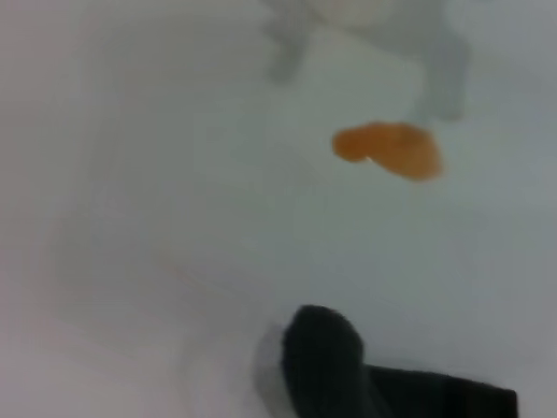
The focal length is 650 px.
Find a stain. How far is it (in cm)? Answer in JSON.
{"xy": [400, 146], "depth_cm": 32.1}
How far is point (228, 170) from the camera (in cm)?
29.6
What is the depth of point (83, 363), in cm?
24.4
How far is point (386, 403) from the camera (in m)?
0.243
